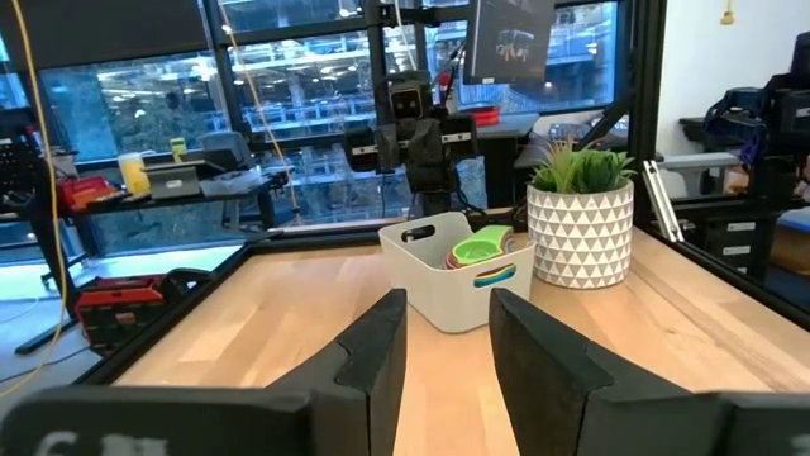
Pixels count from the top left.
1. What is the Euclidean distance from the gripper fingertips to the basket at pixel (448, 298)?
13.4 inches
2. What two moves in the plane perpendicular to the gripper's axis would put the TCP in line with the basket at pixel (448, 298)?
1.3 inches right / 6.4 inches down
